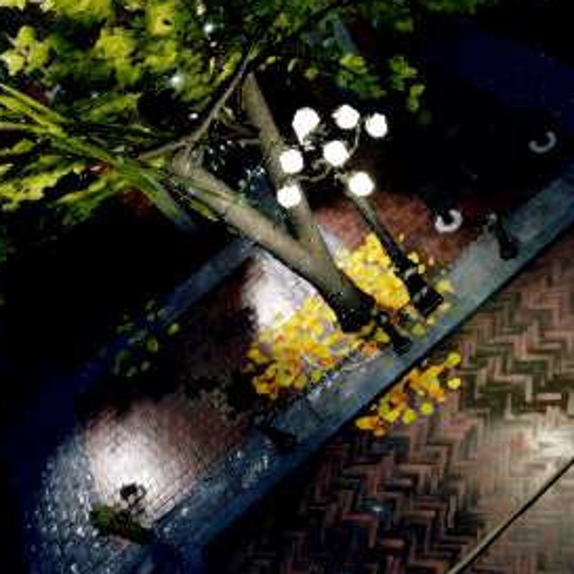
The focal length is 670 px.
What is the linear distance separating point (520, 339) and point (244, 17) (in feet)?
17.9

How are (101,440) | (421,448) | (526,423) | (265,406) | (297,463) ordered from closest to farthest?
(526,423), (421,448), (297,463), (265,406), (101,440)

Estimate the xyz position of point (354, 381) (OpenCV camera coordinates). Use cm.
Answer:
(97, 126, 933)

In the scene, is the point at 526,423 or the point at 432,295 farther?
the point at 432,295

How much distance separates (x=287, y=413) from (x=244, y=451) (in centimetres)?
74

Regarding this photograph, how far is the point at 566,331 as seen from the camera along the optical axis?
26.8 feet

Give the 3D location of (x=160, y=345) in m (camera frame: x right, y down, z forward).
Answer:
(-1.97, 0.91, 11.88)

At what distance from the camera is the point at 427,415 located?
28.2 ft

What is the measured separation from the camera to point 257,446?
9583mm

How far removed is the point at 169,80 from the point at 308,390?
4.45 metres

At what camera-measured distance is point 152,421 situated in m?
10.9

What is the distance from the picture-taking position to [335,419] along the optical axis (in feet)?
30.0

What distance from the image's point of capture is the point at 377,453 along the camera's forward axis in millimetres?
8701

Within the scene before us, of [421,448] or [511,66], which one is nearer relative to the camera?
[421,448]

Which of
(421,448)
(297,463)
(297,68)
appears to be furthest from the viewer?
(297,68)

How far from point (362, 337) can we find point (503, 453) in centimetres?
268

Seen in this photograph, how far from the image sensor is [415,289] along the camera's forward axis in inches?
353

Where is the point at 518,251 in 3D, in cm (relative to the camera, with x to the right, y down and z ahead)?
(328, -51, 907)

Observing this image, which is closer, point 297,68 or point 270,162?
point 270,162

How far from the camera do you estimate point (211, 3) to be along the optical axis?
4901mm

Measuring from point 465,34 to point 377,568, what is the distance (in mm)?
9804

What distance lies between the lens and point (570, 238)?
8890 millimetres

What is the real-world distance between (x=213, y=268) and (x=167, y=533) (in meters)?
4.50
